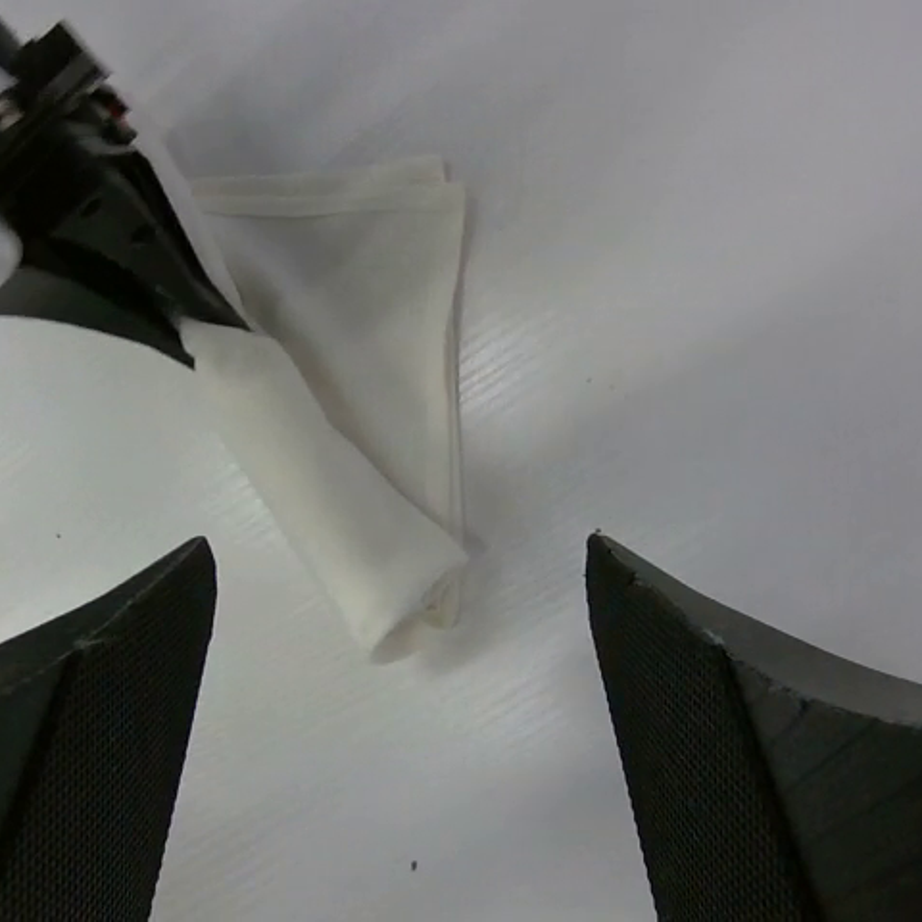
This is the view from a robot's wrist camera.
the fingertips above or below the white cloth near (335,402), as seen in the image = below
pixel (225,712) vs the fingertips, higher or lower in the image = lower
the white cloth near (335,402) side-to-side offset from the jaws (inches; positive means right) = -1.0
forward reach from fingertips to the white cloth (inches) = 4.9
